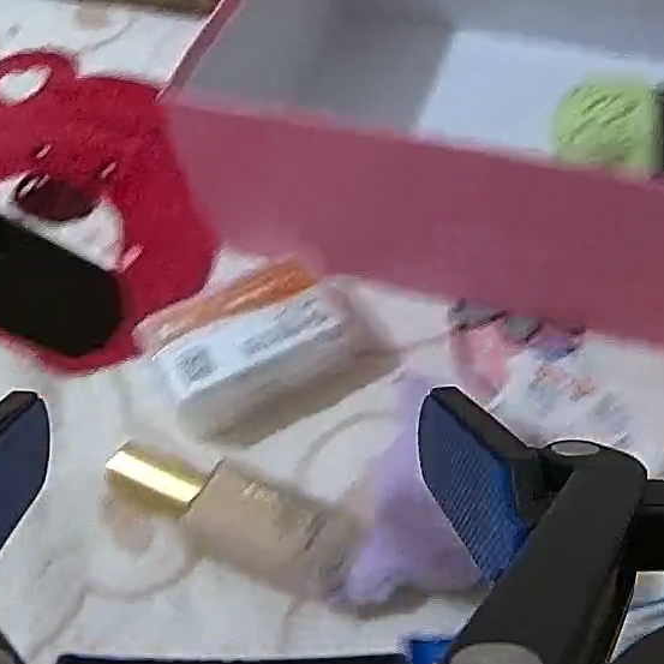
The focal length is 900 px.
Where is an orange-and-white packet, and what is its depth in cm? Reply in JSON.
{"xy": [270, 332], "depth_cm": 39.5}
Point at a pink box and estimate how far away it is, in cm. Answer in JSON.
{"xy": [376, 137], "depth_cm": 35.3}
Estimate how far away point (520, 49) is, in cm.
52.8
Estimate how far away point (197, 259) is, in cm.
47.2
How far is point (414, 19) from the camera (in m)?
0.56
